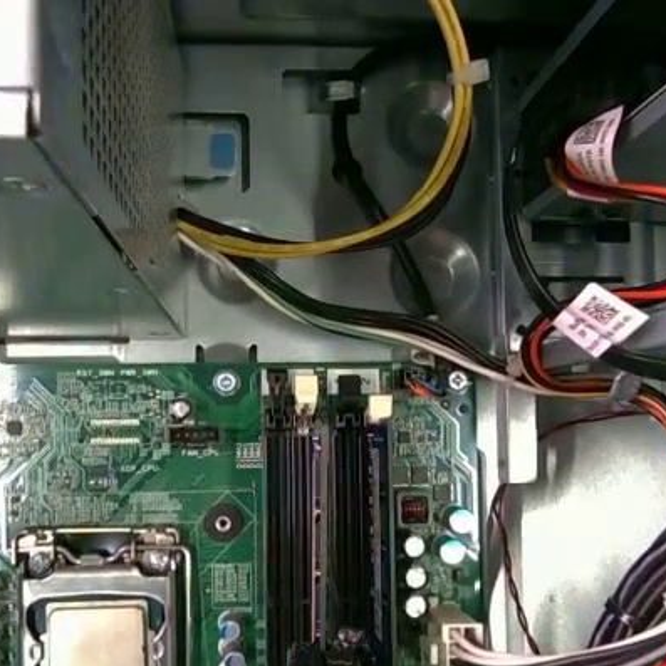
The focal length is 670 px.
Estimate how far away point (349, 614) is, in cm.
19.9
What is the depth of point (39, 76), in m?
0.066
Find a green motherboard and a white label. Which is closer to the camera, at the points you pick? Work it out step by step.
Green motherboard: at (14, 566), depth ≈ 19.9 cm
White label: at (596, 319), depth ≈ 13.8 cm
Comparison: 13.8 < 19.9
Closer: white label
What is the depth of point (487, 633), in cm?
20.6
